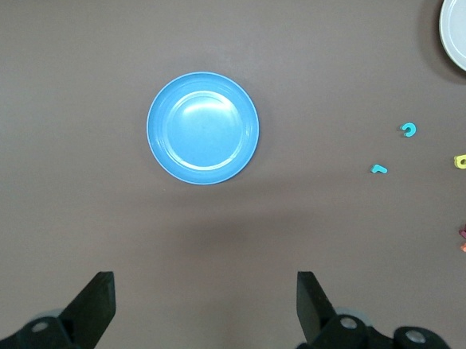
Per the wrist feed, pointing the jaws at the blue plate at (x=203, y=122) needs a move up.
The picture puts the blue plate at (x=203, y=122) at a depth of 22.0 in.
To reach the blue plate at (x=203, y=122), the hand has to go left.
